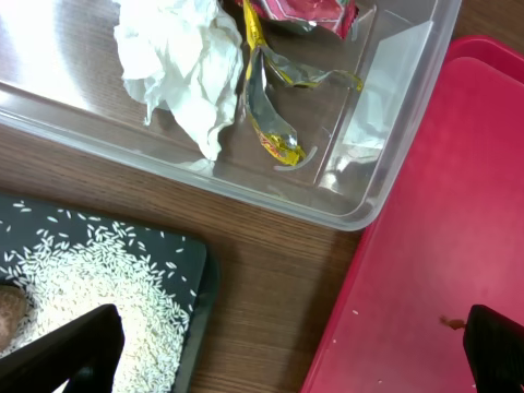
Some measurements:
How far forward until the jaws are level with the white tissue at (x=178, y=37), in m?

0.18 meters

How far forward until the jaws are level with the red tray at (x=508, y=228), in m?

0.22 meters

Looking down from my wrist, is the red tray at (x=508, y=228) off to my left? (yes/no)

no

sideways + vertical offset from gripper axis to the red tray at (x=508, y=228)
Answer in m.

0.20 meters right, then 0.10 meters down

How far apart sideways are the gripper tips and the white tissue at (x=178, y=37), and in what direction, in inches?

3 inches left

